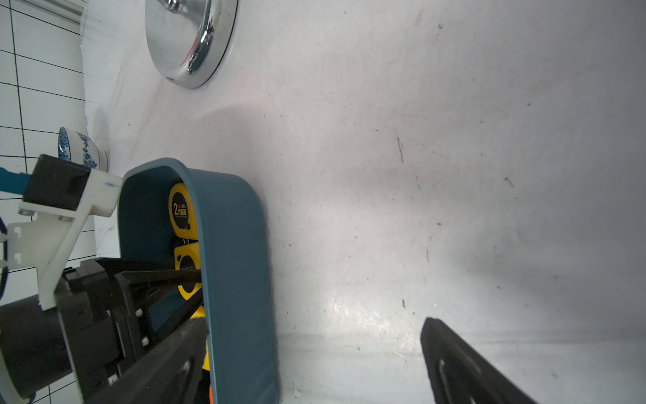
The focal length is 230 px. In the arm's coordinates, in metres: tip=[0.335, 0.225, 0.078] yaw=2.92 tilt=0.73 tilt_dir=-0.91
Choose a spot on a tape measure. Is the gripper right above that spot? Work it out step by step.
Tape measure: at (180, 204)
Where the gripper would land: (371, 284)
Error right in the picture ~ -0.192 m
Error up in the picture ~ 0.044 m
Picture right, in the arm's axes = (cos(yaw), sin(yaw)) = (cos(2.92), sin(2.92)) = (-0.976, 0.220)
Picture up, in the arm's axes = (-sin(yaw), cos(yaw)) = (-0.220, -0.976)
Move = error right * picture right + error up * picture up = -0.192 * (-0.976, 0.220) + 0.044 * (-0.220, -0.976) = (0.178, -0.085) m
Goal = tip + move = (0.335, 0.225) + (0.178, -0.085) = (0.513, 0.140) m
Length of the move = sqrt(0.178**2 + (-0.085)**2) = 0.197 m
Lined up (within 0.02 m)? 0.197 >= 0.02, so no
